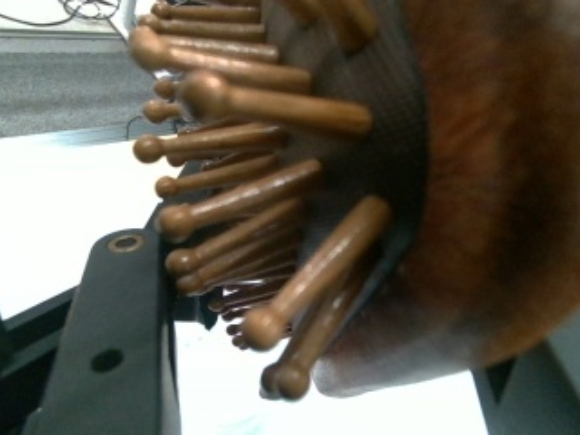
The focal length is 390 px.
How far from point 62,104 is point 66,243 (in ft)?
3.951

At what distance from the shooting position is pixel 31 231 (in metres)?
0.313

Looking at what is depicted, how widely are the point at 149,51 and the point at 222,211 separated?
0.094 ft

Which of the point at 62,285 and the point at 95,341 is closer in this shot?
the point at 95,341

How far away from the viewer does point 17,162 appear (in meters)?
0.356

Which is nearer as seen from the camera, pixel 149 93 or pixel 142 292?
pixel 142 292

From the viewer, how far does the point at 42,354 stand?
0.064 metres

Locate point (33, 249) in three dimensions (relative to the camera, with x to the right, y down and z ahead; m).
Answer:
(-0.200, 0.025, 0.299)

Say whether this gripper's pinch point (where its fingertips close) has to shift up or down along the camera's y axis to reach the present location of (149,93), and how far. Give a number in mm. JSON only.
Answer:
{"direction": "up", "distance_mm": 494}

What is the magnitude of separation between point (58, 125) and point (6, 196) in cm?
105.1

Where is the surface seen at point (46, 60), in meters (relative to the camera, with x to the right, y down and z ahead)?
(-0.884, -0.569, 1.393)

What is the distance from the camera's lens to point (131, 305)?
0.208ft

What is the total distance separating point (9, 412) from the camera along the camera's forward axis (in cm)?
6.2

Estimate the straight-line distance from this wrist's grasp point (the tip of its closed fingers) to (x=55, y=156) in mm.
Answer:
361

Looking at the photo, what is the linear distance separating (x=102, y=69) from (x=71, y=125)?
0.397 metres

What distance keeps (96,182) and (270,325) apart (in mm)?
377

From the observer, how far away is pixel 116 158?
0.410 m

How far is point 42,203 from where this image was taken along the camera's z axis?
34.0cm

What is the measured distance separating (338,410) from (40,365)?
1.008ft

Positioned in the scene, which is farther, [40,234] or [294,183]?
[40,234]

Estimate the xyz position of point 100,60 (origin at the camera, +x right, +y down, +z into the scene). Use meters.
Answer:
(-0.760, -0.629, 1.550)

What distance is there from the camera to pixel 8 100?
46.78 inches

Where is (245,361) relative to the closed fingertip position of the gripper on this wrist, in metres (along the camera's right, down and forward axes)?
(-0.038, 0.121, 0.208)

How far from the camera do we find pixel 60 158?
14.99 inches

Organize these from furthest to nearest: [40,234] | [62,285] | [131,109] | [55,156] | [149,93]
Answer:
[149,93] > [131,109] > [55,156] > [40,234] > [62,285]

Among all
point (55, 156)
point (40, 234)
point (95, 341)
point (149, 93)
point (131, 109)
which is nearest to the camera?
point (95, 341)

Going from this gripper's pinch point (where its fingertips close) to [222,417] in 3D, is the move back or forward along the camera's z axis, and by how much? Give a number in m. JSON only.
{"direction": "forward", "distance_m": 0.172}
